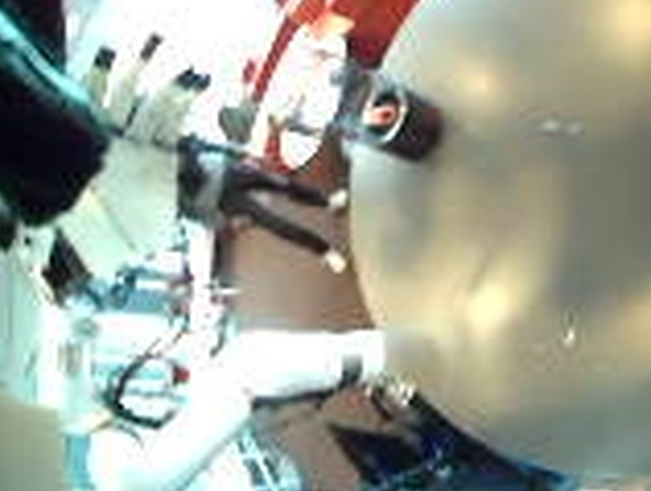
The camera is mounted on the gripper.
Seen from the camera, which is farther off, point (463, 455) or point (327, 307)?
A) point (463, 455)
B) point (327, 307)
=> B
Seen from the camera, which is farther off, point (570, 101) or point (447, 92)?
A) point (447, 92)
B) point (570, 101)
=> A
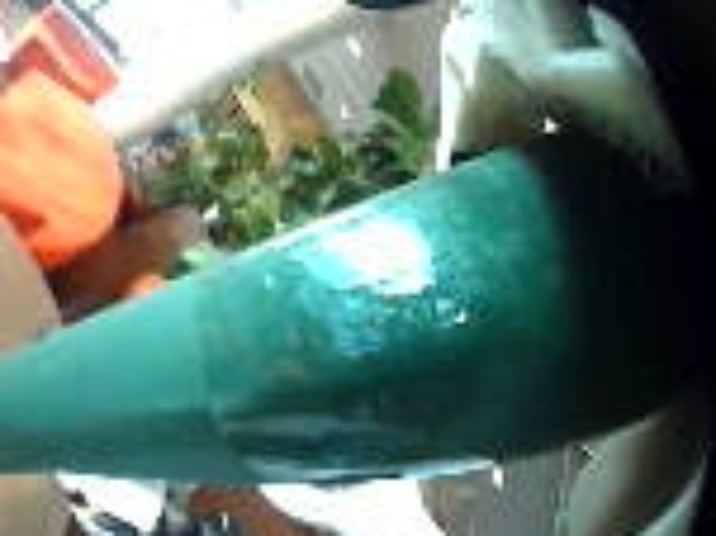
Seen from the camera, which is farther off, point (324, 163) or point (229, 120)?
A) point (324, 163)
B) point (229, 120)
=> B
Seen from the camera, which is farther off, point (82, 59) or point (381, 149)?
A) point (82, 59)
B) point (381, 149)
=> A
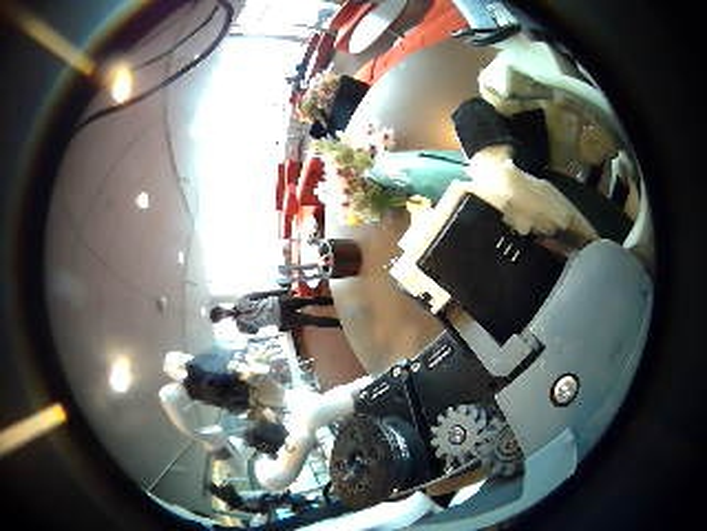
Seen from the camera, which is farther off, point (423, 330) or point (445, 140)?
A) point (423, 330)
B) point (445, 140)
=> A
Seen from the camera, which is farther off, point (255, 178) or point (405, 341)?
A) point (405, 341)
B) point (255, 178)
=> B
